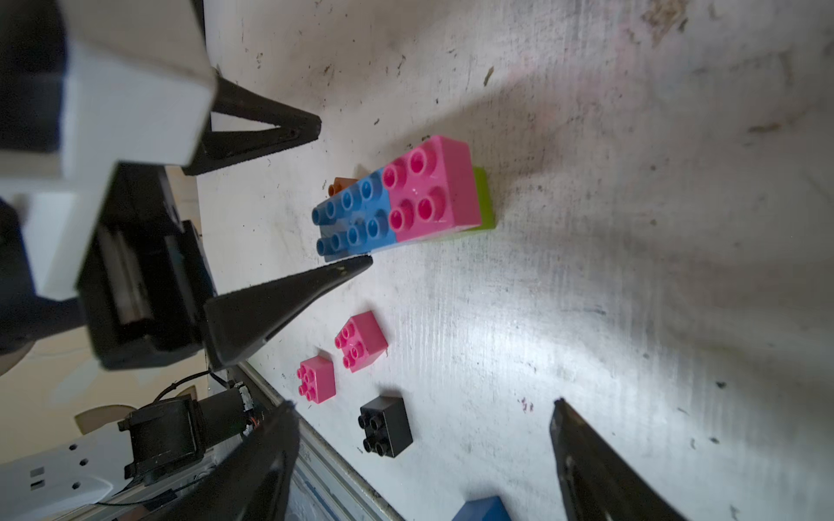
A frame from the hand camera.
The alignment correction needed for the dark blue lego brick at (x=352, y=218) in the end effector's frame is 0.038 metres left and 0.038 metres up.
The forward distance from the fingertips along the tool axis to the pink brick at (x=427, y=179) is 0.049 metres.
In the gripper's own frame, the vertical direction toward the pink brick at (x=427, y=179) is up.
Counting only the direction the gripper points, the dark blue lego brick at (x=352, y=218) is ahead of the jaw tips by 0.075 metres.
